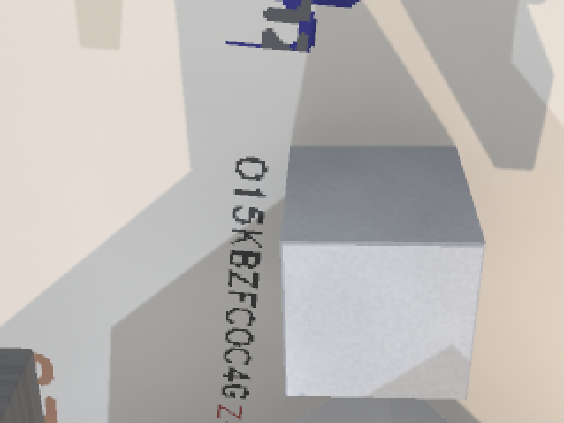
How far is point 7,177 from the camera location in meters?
0.149

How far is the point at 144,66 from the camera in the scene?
0.135 meters

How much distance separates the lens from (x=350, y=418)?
0.165 metres

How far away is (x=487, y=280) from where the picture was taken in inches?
6.10

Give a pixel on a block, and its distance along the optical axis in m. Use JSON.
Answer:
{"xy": [379, 273], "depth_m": 0.116}

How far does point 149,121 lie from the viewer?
0.140m

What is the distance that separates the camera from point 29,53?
0.442ft
